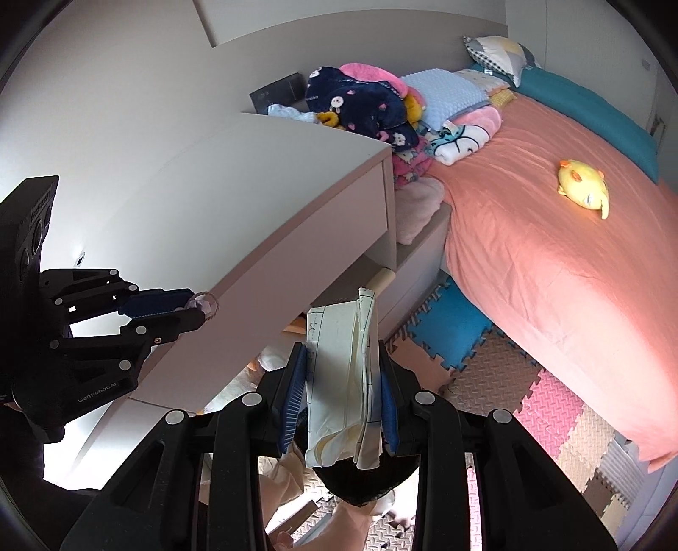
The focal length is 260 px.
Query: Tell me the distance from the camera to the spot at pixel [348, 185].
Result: Around 31.9 cm
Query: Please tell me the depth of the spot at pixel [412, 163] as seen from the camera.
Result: Around 61.0 cm
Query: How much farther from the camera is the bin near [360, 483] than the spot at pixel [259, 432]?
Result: Around 55.2 cm
